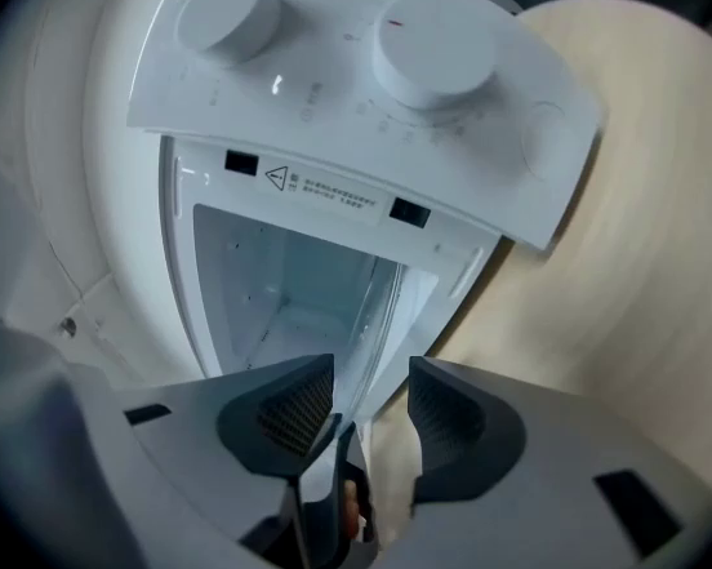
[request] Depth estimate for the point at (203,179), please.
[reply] About 9.6 cm.
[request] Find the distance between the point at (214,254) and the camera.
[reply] About 15.0 cm.
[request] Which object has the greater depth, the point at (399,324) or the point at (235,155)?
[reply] The point at (399,324).
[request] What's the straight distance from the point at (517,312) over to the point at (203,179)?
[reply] About 21.9 cm.
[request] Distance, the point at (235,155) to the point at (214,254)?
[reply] About 9.4 cm.
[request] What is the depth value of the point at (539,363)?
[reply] About 8.0 cm.
